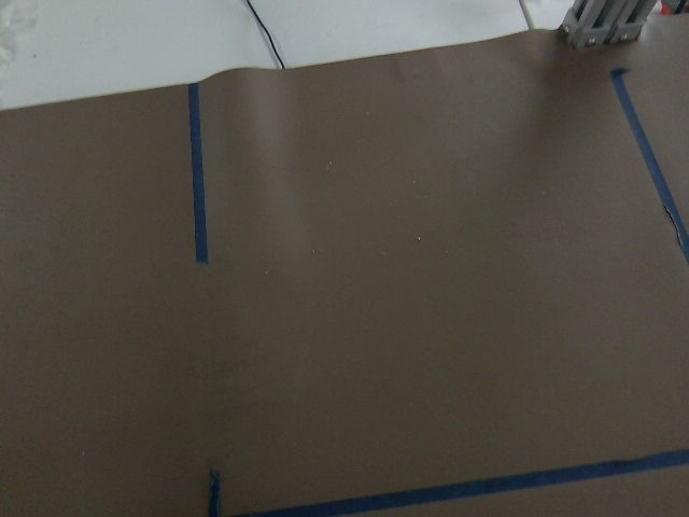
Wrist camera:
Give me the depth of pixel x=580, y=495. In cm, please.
35.4 centimeters, roughly.

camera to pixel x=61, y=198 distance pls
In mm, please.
Its depth is about 440 millimeters.

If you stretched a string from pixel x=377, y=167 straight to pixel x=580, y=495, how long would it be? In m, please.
That's roughly 0.296 meters.

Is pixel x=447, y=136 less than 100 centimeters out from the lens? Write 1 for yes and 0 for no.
1

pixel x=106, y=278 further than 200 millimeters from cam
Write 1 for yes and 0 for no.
1

